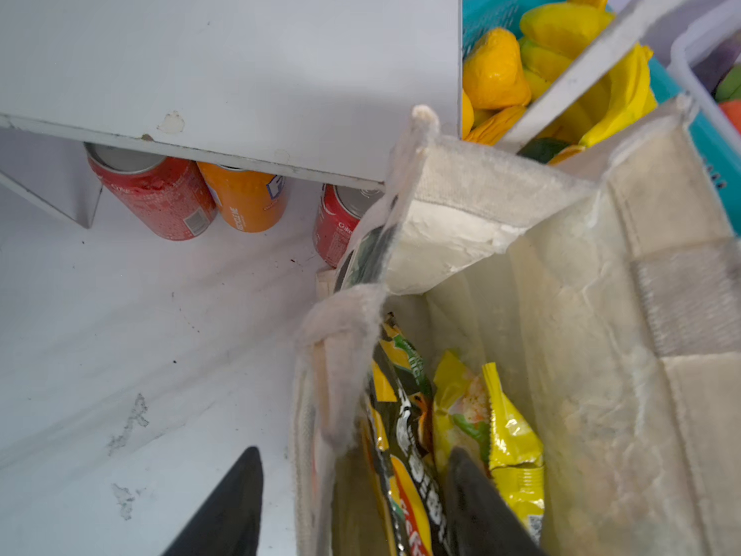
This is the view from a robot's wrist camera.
To centre the small yellow snack packet at (494, 421) in the shot, which way should the camera pan, left or right?
[A] left
[B] right
Answer:
[B] right
Relative to the small yellow snack packet at (494, 421), does the gripper go away from or toward it when sliding slightly left in the camera's view?
[A] toward
[B] away from
Answer:
[B] away from
